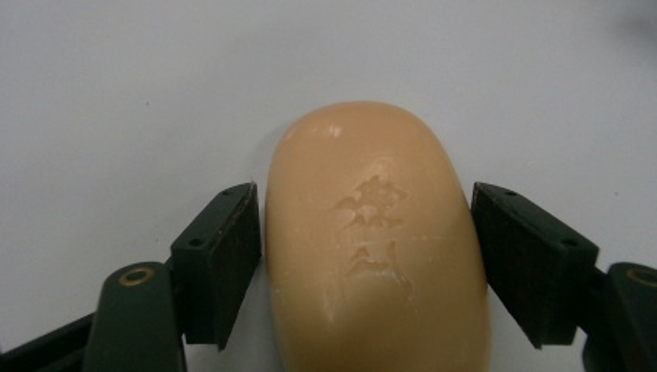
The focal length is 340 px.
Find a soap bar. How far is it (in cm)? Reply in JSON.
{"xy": [375, 267], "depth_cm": 7.5}
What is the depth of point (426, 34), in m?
0.140
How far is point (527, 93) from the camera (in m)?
0.131
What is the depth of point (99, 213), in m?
0.110
